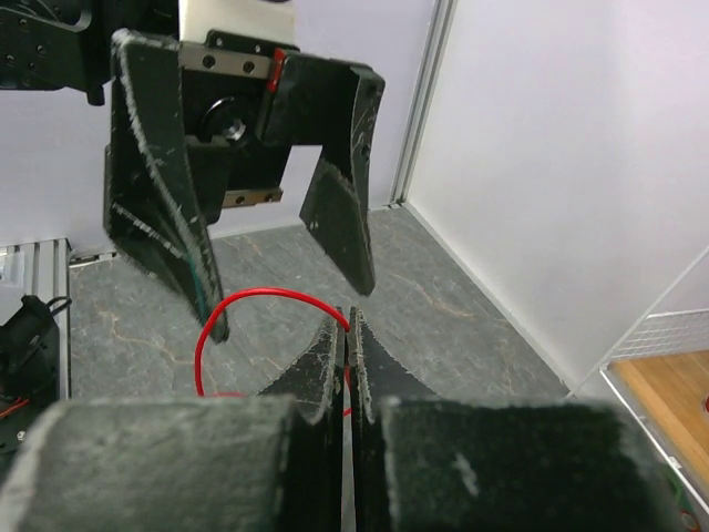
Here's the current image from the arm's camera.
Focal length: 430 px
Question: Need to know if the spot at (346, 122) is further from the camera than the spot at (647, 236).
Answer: No.

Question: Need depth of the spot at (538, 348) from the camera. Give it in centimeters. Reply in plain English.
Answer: About 76.1 cm.

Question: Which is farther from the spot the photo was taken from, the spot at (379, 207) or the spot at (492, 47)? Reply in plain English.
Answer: The spot at (379, 207) is the farther one.

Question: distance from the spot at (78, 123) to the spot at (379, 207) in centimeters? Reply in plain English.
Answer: Somewhere around 61.6 cm.

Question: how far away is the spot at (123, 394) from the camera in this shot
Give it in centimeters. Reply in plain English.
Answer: It's roughly 59.5 cm from the lens.

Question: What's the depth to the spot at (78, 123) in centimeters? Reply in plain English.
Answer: Its depth is about 68.6 cm.

